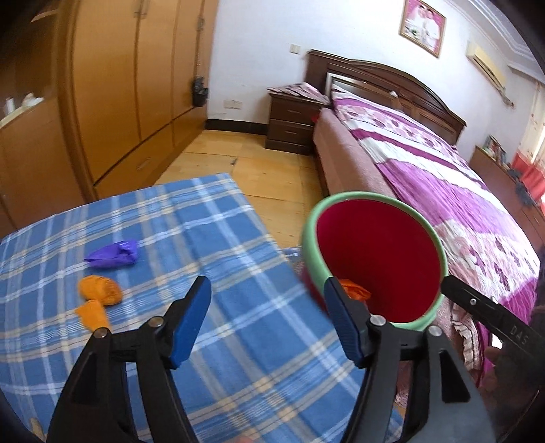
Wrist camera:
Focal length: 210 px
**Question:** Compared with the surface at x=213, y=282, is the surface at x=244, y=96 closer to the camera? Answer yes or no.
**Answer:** no

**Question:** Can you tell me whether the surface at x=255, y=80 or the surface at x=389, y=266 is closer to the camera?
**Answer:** When the surface at x=255, y=80 and the surface at x=389, y=266 are compared by distance to the camera, the closer is the surface at x=389, y=266.

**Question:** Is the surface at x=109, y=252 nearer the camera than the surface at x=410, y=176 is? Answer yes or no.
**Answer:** yes

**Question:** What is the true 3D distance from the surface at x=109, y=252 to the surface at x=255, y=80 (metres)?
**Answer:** The 3D distance between the surface at x=109, y=252 and the surface at x=255, y=80 comes to 2.019 meters.

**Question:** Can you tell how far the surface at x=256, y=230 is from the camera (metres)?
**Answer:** From the lens, the surface at x=256, y=230 is about 0.290 meters away.

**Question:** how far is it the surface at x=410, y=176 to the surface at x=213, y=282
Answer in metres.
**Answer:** The real-world distance between the surface at x=410, y=176 and the surface at x=213, y=282 is approximately 0.768 meters.

